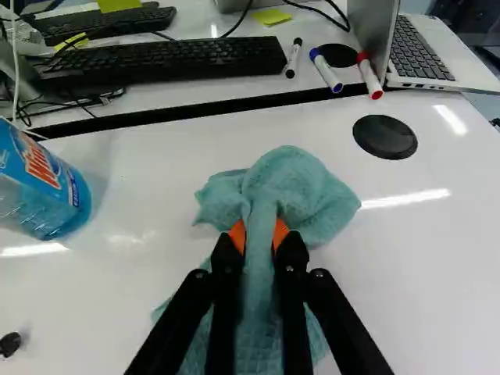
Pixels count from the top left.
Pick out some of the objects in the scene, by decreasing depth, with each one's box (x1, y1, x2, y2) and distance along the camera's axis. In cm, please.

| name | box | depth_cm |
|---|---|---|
| yellow sticky note | [252, 9, 292, 27] | 45.3 |
| black keyboard | [32, 2, 177, 46] | 42.8 |
| silver laptop | [348, 0, 500, 94] | 35.3 |
| black keyboard | [391, 16, 455, 81] | 34.5 |
| black keyboard | [36, 37, 287, 88] | 32.5 |
| red whiteboard marker | [357, 52, 384, 100] | 29.7 |

